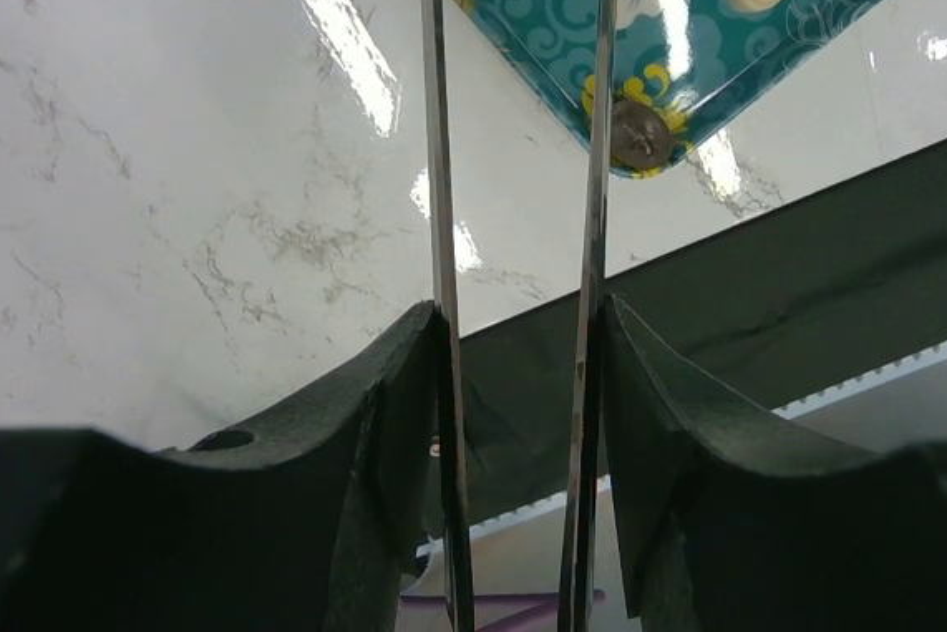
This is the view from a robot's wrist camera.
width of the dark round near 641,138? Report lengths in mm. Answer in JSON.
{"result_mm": 25}
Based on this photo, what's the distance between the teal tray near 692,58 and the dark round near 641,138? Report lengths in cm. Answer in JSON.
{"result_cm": 4.2}
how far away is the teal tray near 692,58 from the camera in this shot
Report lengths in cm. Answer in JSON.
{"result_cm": 27.3}
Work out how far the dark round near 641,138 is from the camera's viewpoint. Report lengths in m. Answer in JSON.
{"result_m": 0.268}
